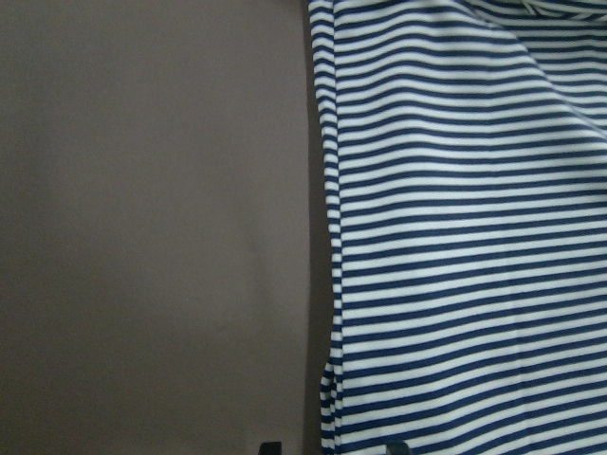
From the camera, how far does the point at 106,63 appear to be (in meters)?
0.199

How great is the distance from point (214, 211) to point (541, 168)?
0.162 m

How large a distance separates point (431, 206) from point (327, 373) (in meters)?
0.089

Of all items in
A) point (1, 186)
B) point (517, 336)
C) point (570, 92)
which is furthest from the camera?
point (570, 92)

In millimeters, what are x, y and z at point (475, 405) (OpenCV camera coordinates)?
(76, 78, 195)

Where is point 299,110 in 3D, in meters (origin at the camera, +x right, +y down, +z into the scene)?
(-0.002, -0.056, 0.208)

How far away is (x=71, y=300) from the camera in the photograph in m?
0.181

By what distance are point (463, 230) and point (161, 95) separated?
15.3 cm

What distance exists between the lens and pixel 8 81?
191 mm

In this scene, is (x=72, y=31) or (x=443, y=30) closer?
(x=72, y=31)

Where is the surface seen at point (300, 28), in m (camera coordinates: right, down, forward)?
(-0.002, -0.098, 0.214)

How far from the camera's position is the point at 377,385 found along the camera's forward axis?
7.43 inches

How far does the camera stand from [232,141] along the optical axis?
201 mm

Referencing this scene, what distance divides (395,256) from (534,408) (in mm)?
94

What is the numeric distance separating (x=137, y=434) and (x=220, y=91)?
15.2 cm

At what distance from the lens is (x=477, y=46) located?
0.722ft

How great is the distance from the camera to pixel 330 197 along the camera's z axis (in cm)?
20.2

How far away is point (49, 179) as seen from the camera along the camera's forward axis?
18.7cm

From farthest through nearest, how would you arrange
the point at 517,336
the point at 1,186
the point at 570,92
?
1. the point at 570,92
2. the point at 517,336
3. the point at 1,186

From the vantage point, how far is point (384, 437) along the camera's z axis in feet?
0.610

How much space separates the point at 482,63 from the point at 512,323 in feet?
0.422

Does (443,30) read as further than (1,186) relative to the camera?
Yes

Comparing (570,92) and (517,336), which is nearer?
(517,336)
